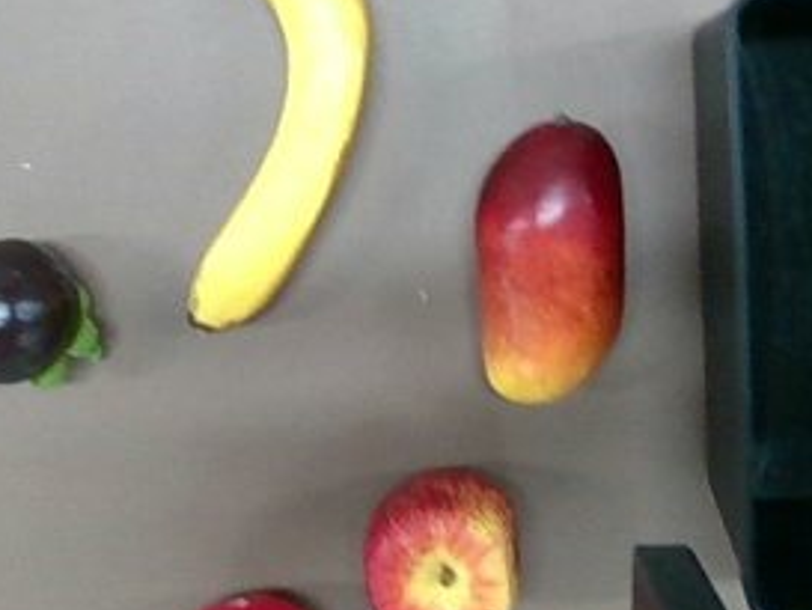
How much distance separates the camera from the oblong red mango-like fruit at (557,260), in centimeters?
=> 46.8 cm.
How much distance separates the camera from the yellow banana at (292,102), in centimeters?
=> 49.1 cm.
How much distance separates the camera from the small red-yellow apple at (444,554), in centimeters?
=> 47.3 cm.
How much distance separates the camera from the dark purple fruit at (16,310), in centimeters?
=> 47.9 cm.
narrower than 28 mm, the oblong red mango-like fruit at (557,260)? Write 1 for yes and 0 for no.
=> 0
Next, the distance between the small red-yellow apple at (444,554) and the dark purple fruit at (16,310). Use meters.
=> 0.204 m.
